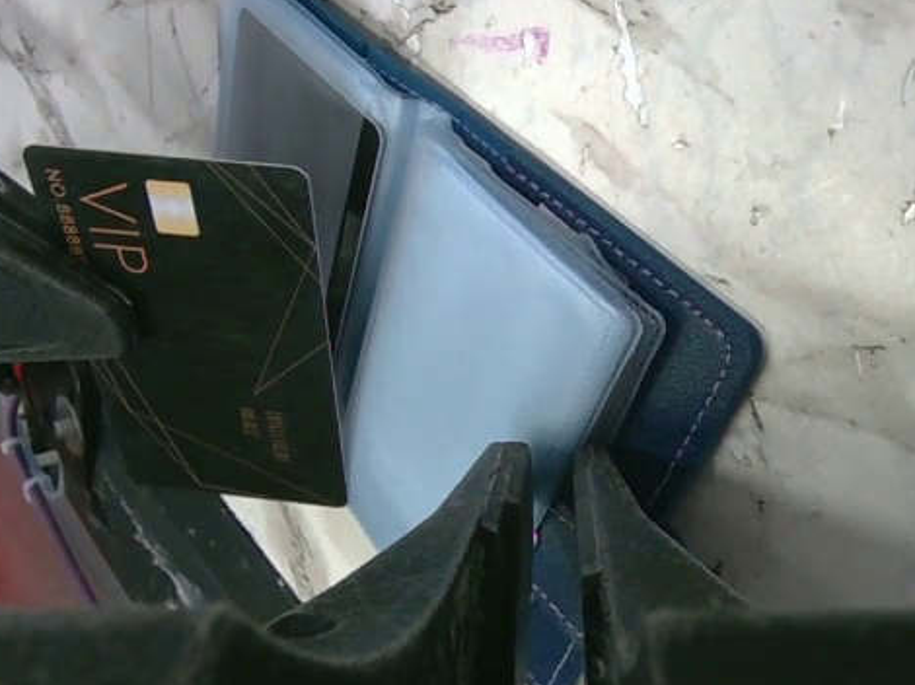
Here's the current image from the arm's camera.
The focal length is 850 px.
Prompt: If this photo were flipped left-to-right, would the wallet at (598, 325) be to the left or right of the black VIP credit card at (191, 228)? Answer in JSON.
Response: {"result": "left"}

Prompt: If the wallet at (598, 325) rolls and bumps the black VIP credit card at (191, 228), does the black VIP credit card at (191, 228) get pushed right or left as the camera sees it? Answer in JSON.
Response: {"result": "left"}

